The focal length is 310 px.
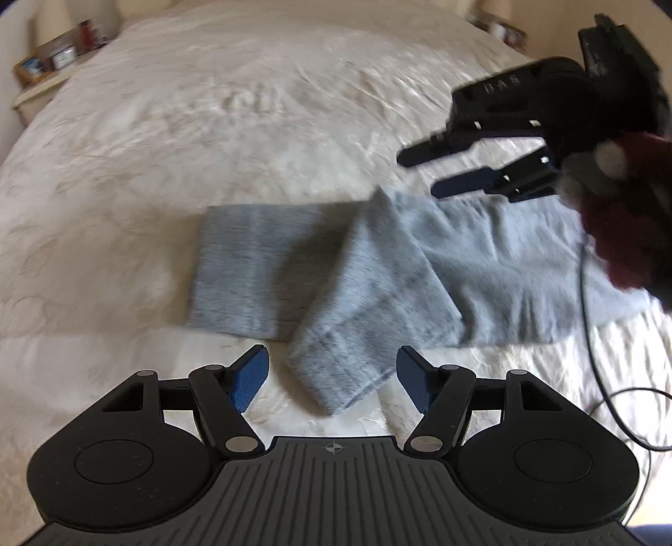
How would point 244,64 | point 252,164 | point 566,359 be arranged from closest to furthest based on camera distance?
point 566,359 < point 252,164 < point 244,64

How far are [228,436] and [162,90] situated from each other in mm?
565

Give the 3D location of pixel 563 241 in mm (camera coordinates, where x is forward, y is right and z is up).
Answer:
(315, 287, 52)

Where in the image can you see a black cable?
(589,340)

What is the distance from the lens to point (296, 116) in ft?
1.235

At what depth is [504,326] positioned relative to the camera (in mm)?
230

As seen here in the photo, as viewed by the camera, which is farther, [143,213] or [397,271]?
[143,213]

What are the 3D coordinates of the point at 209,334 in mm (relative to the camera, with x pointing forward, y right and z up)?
(211, -90, -37)

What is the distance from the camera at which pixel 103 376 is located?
0.575 feet

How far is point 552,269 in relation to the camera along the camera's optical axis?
28.6 centimetres

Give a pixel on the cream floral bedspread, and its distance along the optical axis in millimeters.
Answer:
[252,126], 354 millimeters

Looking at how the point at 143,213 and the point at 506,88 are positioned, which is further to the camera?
the point at 143,213

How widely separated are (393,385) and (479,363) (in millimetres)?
76

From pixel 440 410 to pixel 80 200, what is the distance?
382 millimetres

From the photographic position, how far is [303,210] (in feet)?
0.880

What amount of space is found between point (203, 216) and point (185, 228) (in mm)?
21

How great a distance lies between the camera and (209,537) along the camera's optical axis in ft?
0.116

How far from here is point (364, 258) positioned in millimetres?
225

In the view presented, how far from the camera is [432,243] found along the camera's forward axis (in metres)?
0.262
